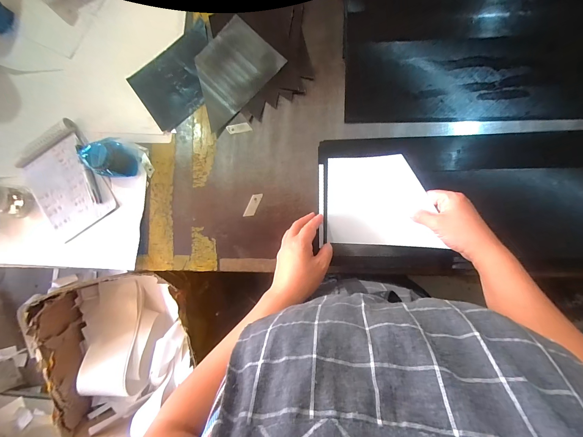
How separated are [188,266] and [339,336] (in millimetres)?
367

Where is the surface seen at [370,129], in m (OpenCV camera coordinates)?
(0.141, -0.159, 0.466)

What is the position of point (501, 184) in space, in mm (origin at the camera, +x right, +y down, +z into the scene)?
(717, -115, 894)

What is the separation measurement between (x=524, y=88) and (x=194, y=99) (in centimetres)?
58.4

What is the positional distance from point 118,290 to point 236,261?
68.8 cm

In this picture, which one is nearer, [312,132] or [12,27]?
[312,132]

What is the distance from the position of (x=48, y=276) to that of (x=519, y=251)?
8.170 feet

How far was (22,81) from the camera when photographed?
551mm

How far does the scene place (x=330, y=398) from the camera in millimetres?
154

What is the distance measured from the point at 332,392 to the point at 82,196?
1.946 feet

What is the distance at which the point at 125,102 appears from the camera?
0.522 meters

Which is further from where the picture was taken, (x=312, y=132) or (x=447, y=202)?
(x=312, y=132)

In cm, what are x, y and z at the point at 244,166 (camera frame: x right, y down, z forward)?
(-8.8, -9.7, 48.6)

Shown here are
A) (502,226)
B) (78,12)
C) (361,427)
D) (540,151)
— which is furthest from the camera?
(502,226)

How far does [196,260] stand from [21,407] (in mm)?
1152

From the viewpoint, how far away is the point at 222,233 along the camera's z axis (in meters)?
0.483

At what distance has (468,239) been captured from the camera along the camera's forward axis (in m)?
0.336

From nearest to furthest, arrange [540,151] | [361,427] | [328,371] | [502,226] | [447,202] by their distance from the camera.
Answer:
[361,427] → [328,371] → [447,202] → [540,151] → [502,226]

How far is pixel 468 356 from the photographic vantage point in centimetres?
17.4

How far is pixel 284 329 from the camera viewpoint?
20.2 centimetres

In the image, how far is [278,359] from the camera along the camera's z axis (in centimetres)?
18.1

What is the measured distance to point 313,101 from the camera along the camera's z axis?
480 mm

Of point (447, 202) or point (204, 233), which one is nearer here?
point (447, 202)
